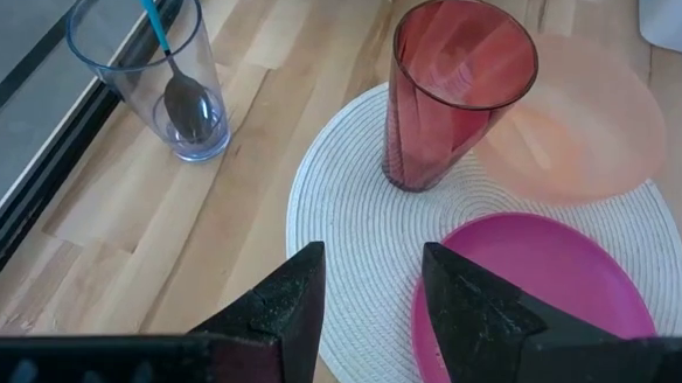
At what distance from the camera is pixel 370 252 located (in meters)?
0.34

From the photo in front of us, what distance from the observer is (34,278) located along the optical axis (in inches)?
12.65

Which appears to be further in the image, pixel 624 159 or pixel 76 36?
pixel 624 159

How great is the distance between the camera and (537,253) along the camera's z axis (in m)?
0.34

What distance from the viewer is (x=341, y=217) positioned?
35.2 centimetres

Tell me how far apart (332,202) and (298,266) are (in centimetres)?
27.1

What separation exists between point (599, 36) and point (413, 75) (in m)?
0.33

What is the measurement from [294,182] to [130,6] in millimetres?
190

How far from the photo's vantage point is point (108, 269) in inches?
12.86

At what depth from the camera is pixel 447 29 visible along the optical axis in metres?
0.26

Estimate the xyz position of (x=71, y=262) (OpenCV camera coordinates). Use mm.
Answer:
(-236, 62, 328)

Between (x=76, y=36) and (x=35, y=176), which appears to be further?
(x=35, y=176)

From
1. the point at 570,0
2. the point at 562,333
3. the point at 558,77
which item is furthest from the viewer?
the point at 570,0

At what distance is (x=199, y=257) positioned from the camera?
334mm

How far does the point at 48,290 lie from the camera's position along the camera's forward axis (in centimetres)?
31.8

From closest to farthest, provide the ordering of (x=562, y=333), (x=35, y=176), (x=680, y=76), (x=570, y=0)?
(x=562, y=333) → (x=35, y=176) → (x=680, y=76) → (x=570, y=0)

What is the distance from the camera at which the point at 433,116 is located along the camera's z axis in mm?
234

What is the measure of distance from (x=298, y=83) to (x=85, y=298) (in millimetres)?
284

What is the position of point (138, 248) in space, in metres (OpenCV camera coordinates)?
(-0.181, 0.050, 0.335)

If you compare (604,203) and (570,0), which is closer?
(604,203)

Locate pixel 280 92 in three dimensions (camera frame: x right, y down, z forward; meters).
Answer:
(-0.065, -0.106, 0.406)

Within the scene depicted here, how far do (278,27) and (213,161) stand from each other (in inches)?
7.28

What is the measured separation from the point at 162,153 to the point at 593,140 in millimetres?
440
